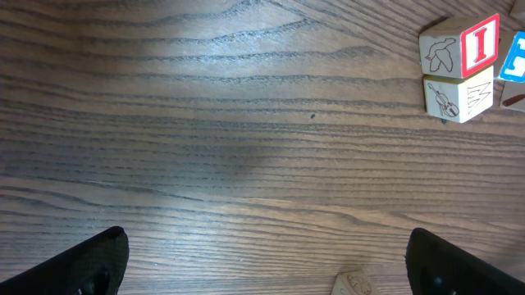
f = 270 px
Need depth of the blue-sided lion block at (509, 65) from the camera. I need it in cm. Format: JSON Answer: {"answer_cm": 17.8}
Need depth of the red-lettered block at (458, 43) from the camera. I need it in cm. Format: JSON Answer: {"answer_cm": 15.9}
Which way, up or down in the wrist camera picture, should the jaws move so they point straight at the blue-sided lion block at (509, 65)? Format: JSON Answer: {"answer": "up"}
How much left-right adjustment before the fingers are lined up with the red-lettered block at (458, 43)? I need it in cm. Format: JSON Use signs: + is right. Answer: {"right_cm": 11.8}
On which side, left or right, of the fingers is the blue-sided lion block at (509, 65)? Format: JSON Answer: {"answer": "right"}
